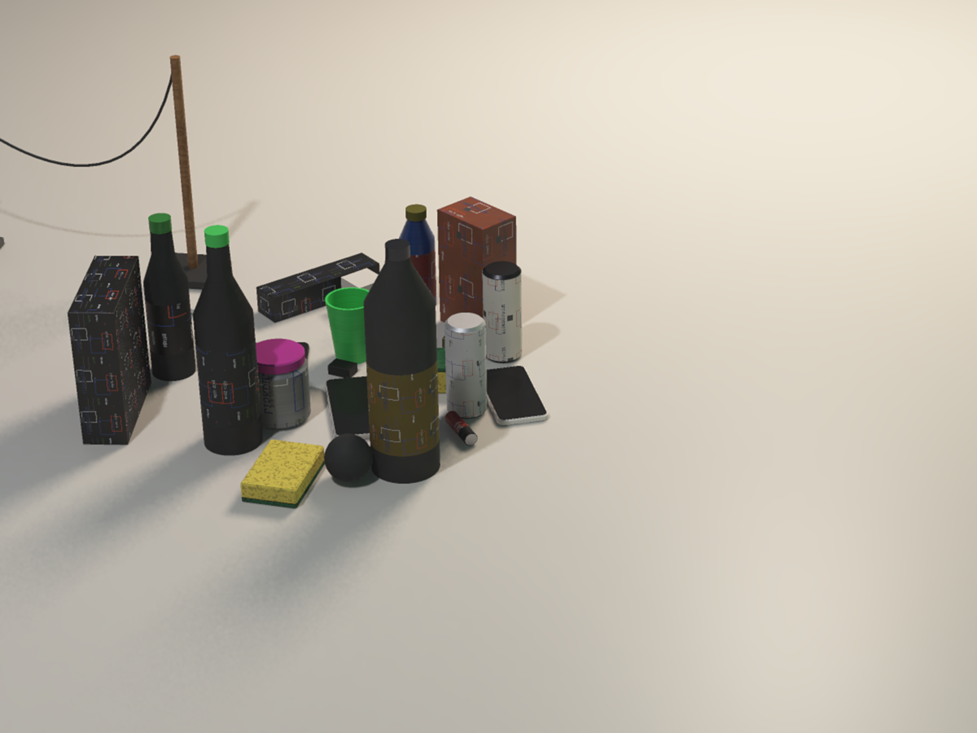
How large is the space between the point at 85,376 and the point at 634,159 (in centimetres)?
118.0

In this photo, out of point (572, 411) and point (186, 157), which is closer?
point (572, 411)

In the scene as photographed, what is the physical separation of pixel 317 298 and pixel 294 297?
1.58 inches

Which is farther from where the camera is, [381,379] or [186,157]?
[186,157]

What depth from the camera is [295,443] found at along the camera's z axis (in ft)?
9.213

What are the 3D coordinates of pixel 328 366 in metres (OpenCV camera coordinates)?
(-0.218, -0.001, 3.016)

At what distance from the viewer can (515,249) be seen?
307.3 centimetres

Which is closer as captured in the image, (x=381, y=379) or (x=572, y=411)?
(x=381, y=379)

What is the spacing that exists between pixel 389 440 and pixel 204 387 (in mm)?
252

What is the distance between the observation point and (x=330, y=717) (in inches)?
92.86

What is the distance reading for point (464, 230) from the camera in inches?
119.78

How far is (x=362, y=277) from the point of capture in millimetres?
3180

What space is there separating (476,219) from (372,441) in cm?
42.2

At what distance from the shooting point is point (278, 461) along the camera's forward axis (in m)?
2.770

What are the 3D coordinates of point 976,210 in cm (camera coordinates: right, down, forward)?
(76.2, -24.3, 345.7)

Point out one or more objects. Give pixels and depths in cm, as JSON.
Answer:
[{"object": "jar", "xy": [282, 384], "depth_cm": 285.5}, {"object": "phone", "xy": [514, 397], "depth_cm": 294.3}]

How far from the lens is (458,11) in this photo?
14.088 ft

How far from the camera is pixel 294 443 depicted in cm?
280.8
